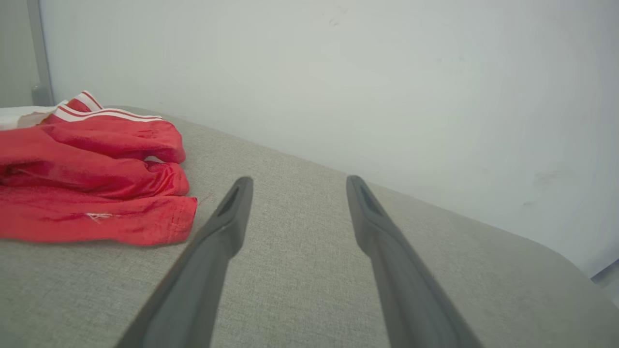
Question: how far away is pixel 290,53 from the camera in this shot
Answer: 569 millimetres

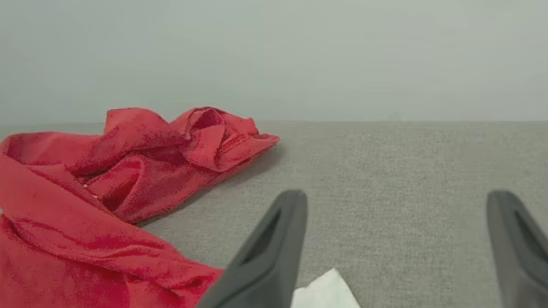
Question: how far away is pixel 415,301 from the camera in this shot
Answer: 237 millimetres

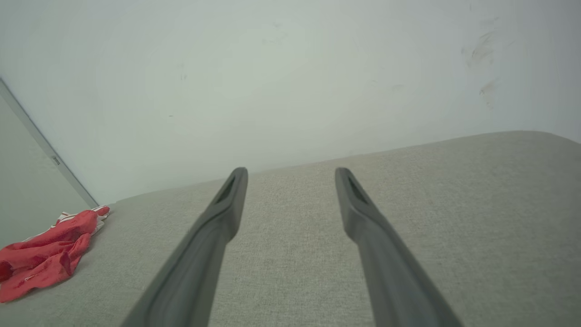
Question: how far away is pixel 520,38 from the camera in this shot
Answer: 469 millimetres

